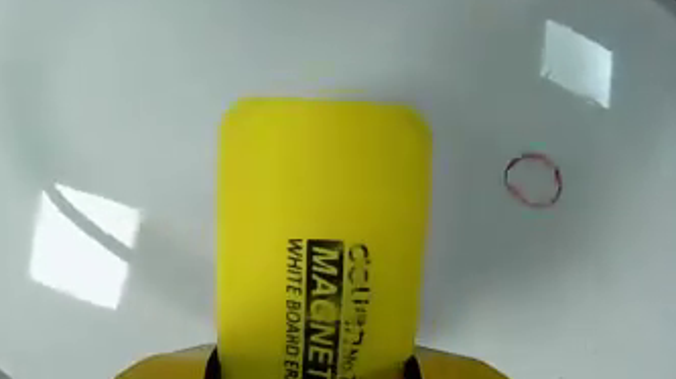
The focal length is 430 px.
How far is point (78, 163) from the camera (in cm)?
17.2
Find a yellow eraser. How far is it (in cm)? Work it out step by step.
Location: (323, 179)
Endpoints: (218, 297), (417, 297)
Span in pixels = 417 − 218 = 199 px
Actual span ≈ 4.6 cm
Distance from the camera = focal length × actual span ÷ span in pixels = 430 × 4.6 ÷ 199 = 9.9 cm
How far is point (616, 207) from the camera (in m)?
0.194
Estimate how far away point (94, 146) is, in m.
0.173
